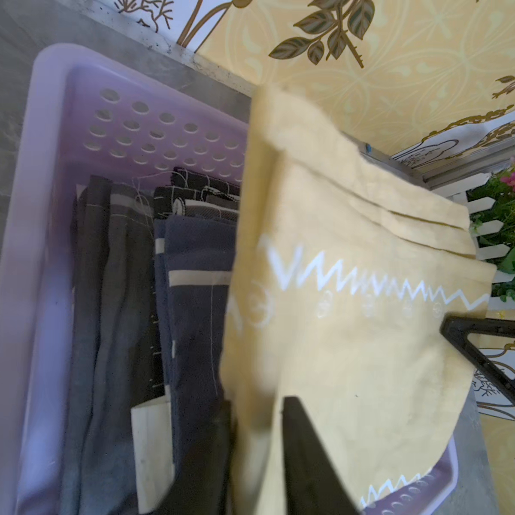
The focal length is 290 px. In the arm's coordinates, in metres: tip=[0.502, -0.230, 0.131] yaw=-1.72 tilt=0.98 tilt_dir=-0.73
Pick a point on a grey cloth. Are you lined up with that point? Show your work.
Grey cloth: pixel (94, 199)
Going straight down, the gripper lands at: (253, 412)
Offset right in the image ≈ -0.042 m
Offset up in the image ≈ 0.098 m
Image right, in the arm's axes = (cos(yaw), sin(yaw)) = (cos(-1.72), sin(-1.72)) = (-0.149, -0.989)
Image up, in the arm's axes = (-sin(yaw), cos(yaw)) = (0.989, -0.149)
Move = offset right × image right + offset up × image up = -0.042 × (-0.149, -0.989) + 0.098 × (0.989, -0.149) = (0.103, 0.027) m
New position = tip + move = (0.502, -0.230) + (0.103, 0.027) = (0.605, -0.203) m
Distance to move = √(0.103² + 0.027²) = 0.106 m
Lined up (within 0.02 m)? 0.106 ≥ 0.02, so no
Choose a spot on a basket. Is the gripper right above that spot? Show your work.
Basket: pixel (109, 124)
Going straight down, the gripper lands at: (253, 412)
Offset right in the image ≈ -0.044 m
Offset up in the image ≈ 0.132 m
Image right, in the arm's axes = (cos(yaw), sin(yaw)) = (cos(-1.72), sin(-1.72)) = (-0.149, -0.989)
Image up, in the arm's axes = (-sin(yaw), cos(yaw)) = (0.989, -0.149)
Move = offset right × image right + offset up × image up = -0.044 × (-0.149, -0.989) + 0.132 × (0.989, -0.149) = (0.137, 0.024) m
New position = tip + move = (0.502, -0.230) + (0.137, 0.024) = (0.639, -0.206) m
Distance to move = √(0.137² + 0.024²) = 0.139 m
Lined up (within 0.02 m)? 0.139 ≥ 0.02, so no
